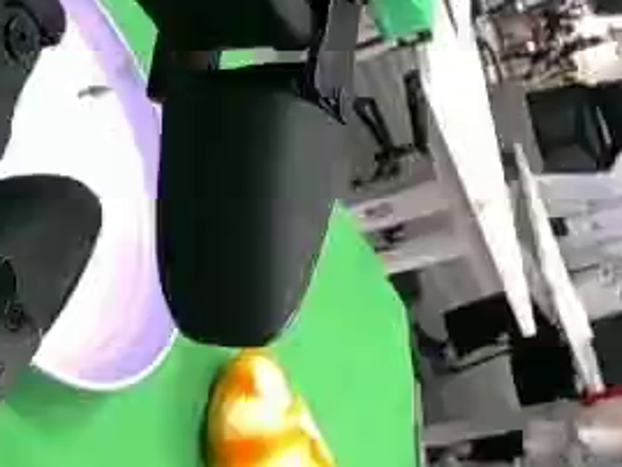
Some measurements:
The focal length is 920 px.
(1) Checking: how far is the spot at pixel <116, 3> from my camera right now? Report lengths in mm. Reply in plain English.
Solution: Looking through the camera, the spot at pixel <116, 3> is about 511mm away.
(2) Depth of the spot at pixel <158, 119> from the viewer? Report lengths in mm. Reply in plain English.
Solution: Looking through the camera, the spot at pixel <158, 119> is about 471mm away.
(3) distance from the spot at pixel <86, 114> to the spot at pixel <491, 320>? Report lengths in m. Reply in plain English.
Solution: The segment joining the spot at pixel <86, 114> and the spot at pixel <491, 320> has a length of 3.634m.
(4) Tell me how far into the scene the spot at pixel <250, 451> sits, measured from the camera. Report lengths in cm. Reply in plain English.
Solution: From where the picture was taken, the spot at pixel <250, 451> is about 45.6cm away.
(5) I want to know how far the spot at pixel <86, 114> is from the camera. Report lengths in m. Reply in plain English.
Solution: The spot at pixel <86, 114> sits 0.432m from the camera.
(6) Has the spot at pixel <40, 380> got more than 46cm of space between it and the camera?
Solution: No.
